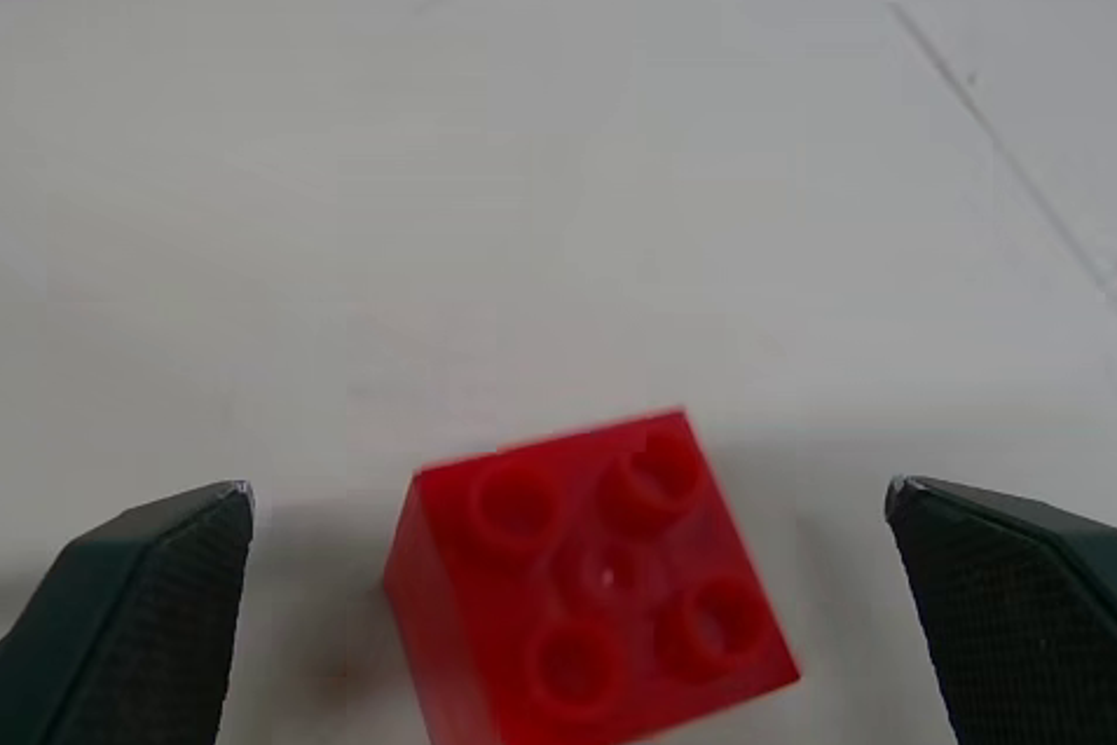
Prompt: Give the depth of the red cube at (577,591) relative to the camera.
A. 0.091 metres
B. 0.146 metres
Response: A

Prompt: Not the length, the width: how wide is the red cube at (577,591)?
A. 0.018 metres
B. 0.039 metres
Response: B

